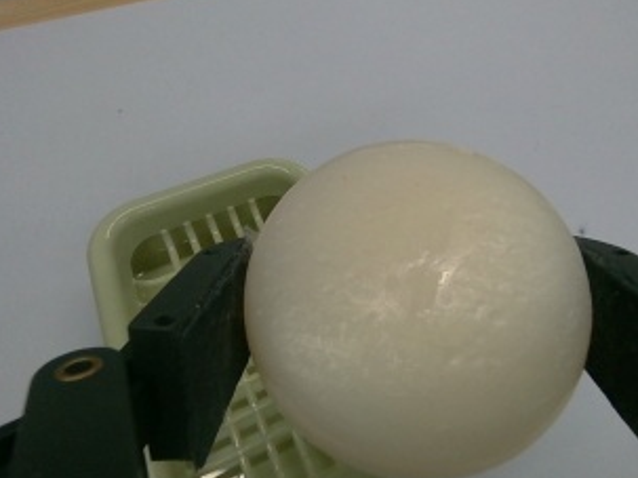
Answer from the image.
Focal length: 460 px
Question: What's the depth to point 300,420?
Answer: Maybe 74 millimetres.

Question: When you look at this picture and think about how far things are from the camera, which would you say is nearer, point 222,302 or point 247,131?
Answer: Point 222,302 is in front.

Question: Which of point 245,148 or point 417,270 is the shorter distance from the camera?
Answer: It's point 417,270.

